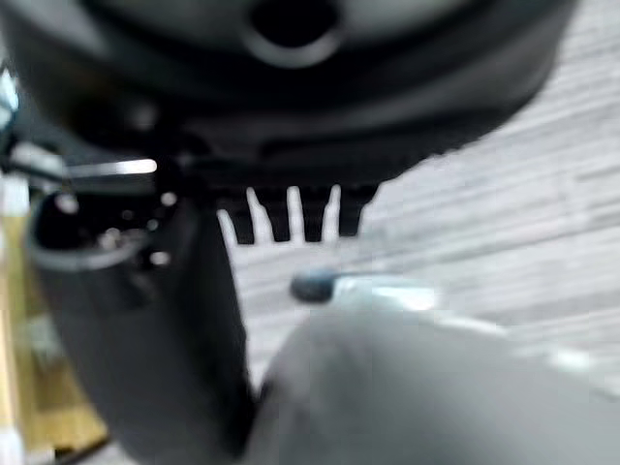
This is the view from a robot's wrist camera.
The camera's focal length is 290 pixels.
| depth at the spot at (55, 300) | 7 centimeters |
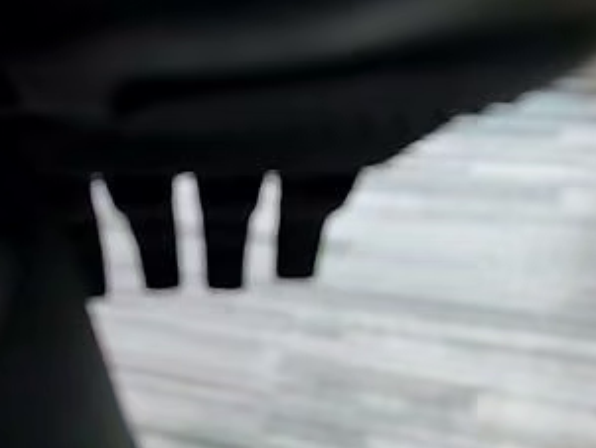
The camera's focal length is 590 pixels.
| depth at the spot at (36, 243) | 7 centimeters |
